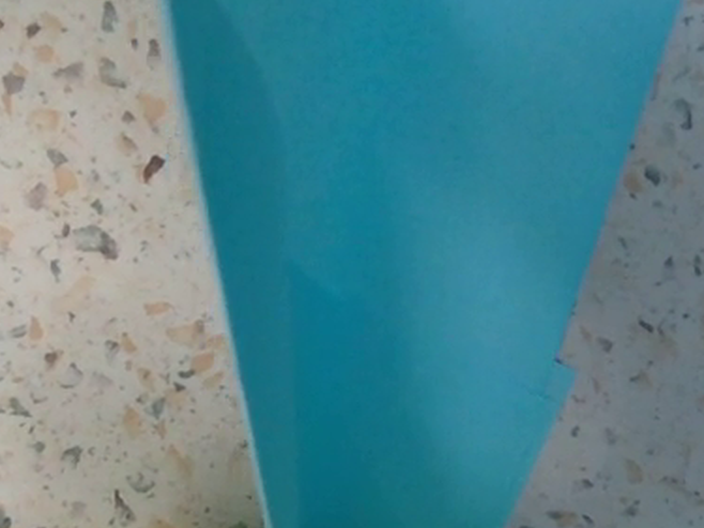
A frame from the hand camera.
The estimated distance from the surface at (466, 132) to the surface at (472, 2) is 18 mm.
A straight line from the surface at (550, 425) to the surface at (459, 258) would be 27 mm long.
From the viewpoint of this photo, the surface at (479, 188) is 103 mm away.
In the real scene, the surface at (693, 455) and the surface at (535, 207) are separated by 43 mm, point to point.
The distance from the camera to the surface at (472, 2) is 105 mm.
The surface at (693, 455) lies at roughly 109 mm from the camera.
The depth at the surface at (466, 132) is 103 mm.
